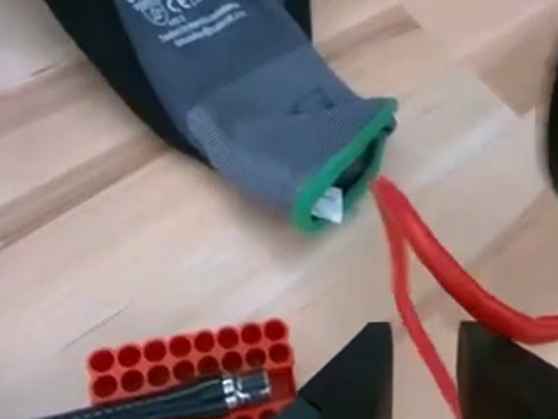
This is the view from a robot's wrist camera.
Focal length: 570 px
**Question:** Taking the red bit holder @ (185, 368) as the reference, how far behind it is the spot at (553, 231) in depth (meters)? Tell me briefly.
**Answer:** Estimated 0.057 meters.

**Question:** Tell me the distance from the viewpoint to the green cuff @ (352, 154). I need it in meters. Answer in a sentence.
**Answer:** That's 0.220 meters.

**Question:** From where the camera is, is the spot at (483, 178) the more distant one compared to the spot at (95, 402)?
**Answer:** Yes.

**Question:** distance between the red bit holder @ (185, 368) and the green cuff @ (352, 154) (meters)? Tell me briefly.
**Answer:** Estimated: 0.099 meters.

